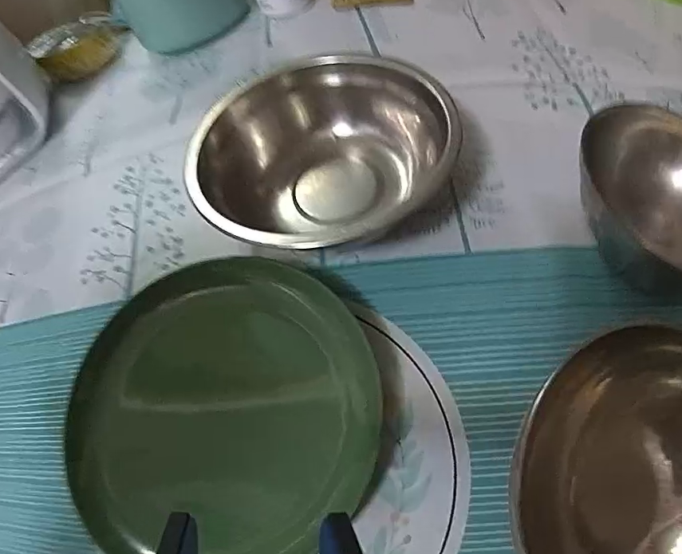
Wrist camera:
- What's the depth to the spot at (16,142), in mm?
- about 396 millimetres
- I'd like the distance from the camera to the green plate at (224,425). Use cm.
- about 23.2 centimetres
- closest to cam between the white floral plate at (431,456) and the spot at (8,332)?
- the white floral plate at (431,456)
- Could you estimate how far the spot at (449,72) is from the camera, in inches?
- about 13.2 inches
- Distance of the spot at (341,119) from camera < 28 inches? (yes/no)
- yes
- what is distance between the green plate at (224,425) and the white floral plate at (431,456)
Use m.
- about 0.104 metres
